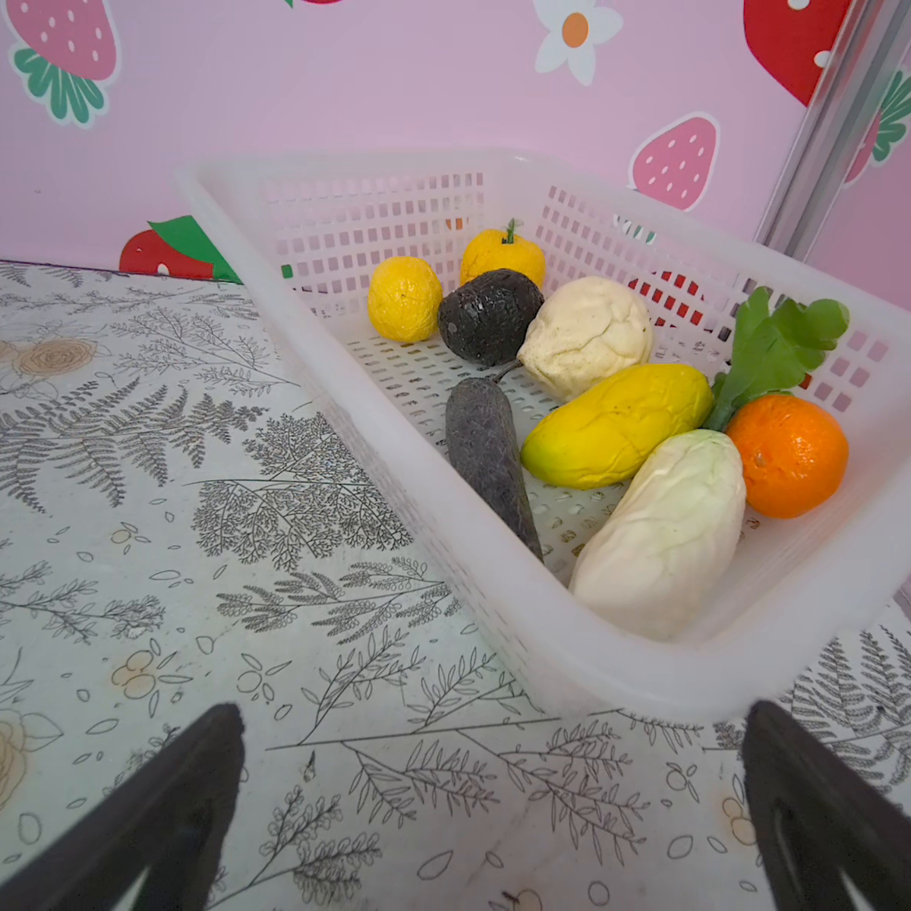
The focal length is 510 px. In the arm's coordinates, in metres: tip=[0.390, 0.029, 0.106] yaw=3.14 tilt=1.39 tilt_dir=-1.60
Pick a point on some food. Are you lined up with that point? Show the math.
Food: pixel (589, 444)
Spot straight below the gripper: (449, 895)
Offset right in the image ~ 0.055 m
Offset up in the image ~ 0.148 m
Image right, in the arm's axes = (cos(yaw), sin(yaw)) = (cos(3.14), sin(3.14)) = (-1.000, 0.002)
Image up, in the arm's axes = (-sin(yaw), cos(yaw)) = (-0.002, -1.000)
Move = offset right * image right + offset up * image up = 0.055 * (-1.000, 0.002) + 0.148 * (-0.002, -1.000) = (-0.055, -0.148) m
Target = tip + move = (0.390, 0.029) + (-0.055, -0.148) = (0.335, -0.119) m
Distance to move = sqrt((-0.055)**2 + (-0.148)**2) = 0.158 m
Lined up (within 0.02 m)? 0.158 >= 0.02, so no
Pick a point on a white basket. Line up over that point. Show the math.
White basket: pixel (306, 219)
Spot straight below the gripper: (449, 895)
Offset right in the image ~ -0.114 m
Offset up in the image ~ 0.300 m
Image right, in the arm's axes = (cos(yaw), sin(yaw)) = (cos(3.14), sin(3.14)) = (-1.000, 0.002)
Image up, in the arm's axes = (-sin(yaw), cos(yaw)) = (-0.002, -1.000)
Move = offset right * image right + offset up * image up = -0.114 * (-1.000, 0.002) + 0.300 * (-0.002, -1.000) = (0.113, -0.300) m
Target = tip + move = (0.390, 0.029) + (0.113, -0.300) = (0.503, -0.271) m
Distance to move = sqrt(0.113**2 + (-0.300)**2) = 0.321 m
Lined up before the move (within 0.02 m)? 0.321 >= 0.02, so no
